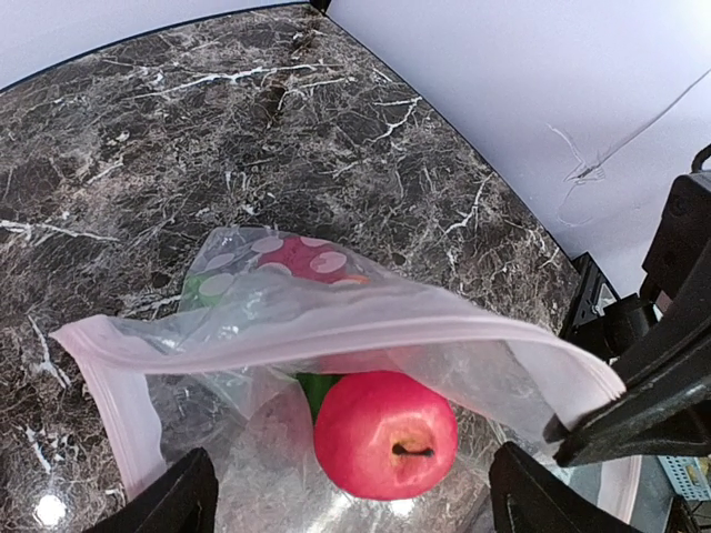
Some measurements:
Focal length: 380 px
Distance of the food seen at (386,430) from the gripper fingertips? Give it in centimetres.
8.0
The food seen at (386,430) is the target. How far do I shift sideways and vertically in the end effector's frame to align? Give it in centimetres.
right: 1.6 and down: 5.0
